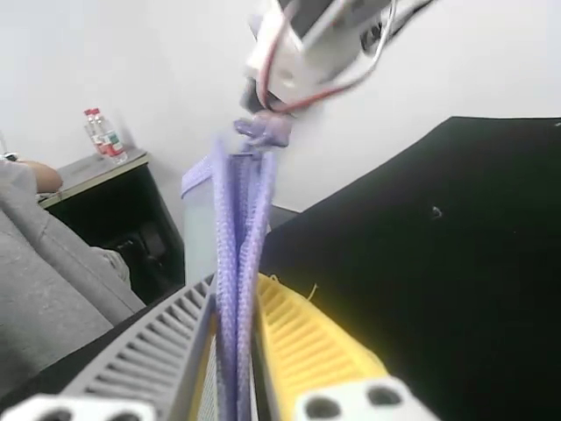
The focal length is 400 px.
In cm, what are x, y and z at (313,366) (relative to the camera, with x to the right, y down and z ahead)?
(0.9, 3.3, 8.2)

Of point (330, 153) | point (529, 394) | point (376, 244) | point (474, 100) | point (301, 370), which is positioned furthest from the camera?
point (330, 153)

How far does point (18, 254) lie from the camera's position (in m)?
0.469

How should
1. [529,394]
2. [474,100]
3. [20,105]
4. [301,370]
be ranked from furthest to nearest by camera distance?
[20,105] → [474,100] → [529,394] → [301,370]

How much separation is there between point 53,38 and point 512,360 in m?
1.701

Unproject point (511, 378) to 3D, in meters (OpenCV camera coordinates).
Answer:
(0.154, 0.111, 0.254)

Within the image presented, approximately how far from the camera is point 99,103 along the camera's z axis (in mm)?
1581

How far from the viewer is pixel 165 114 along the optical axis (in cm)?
159.2

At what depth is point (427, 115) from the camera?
0.786 meters

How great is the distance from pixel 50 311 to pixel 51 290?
27mm

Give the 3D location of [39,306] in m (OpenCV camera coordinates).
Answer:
(-0.265, 0.116, 0.459)

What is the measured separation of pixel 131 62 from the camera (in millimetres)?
1517

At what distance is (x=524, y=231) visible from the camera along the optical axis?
36.2 centimetres

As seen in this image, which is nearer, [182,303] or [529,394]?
[182,303]

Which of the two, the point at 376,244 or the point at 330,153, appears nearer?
the point at 376,244

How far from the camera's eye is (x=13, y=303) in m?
0.450

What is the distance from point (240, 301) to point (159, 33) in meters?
1.462

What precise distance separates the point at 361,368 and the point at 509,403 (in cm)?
22.4

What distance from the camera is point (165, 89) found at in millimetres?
1551

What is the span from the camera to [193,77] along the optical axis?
4.503 ft

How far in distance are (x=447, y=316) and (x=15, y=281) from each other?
452 millimetres

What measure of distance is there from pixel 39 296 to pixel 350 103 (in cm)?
72.6

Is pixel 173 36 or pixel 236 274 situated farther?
pixel 173 36
